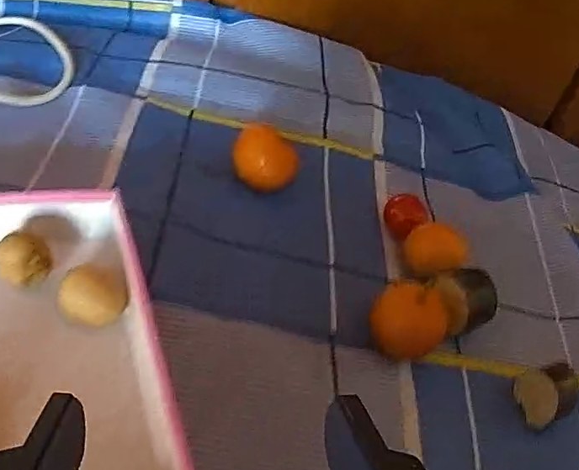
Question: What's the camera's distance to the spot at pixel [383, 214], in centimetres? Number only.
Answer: 32.2

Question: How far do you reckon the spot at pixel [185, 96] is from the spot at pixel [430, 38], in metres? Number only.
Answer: 0.258

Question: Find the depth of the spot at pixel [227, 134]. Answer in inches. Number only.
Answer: 13.2

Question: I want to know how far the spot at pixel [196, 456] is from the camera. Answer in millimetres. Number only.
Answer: 188

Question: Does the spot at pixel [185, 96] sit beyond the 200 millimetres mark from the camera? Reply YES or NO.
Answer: YES

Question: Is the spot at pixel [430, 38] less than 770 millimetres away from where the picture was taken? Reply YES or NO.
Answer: YES

